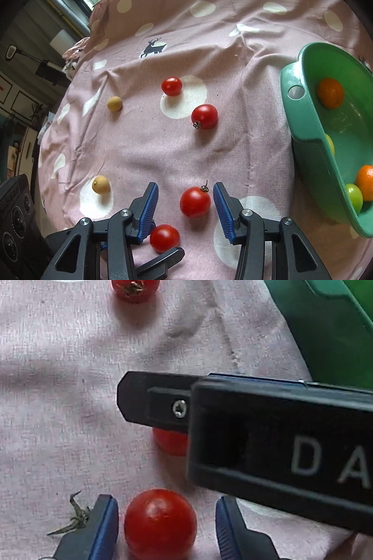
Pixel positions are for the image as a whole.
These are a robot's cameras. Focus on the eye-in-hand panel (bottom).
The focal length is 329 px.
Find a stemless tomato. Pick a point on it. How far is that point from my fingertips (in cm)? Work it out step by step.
Where the fingertips would meet: at (172, 508), depth ~ 13.1 cm
Stemless tomato: at (159, 528), depth ~ 11.1 cm
Forward = object depth - fingertip depth = 11.1 - 13.1 = -2.0 cm
Right of the fingertips ~ -0.4 cm
Down from the fingertips ~ 0.2 cm
Total distance = sqrt(forward**2 + right**2 + down**2) = sqrt((-2.0)**2 + (-0.4)**2 + 0.2**2) = 2.0 cm
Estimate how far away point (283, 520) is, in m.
0.145
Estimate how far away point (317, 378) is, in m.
0.203
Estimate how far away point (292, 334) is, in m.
0.187
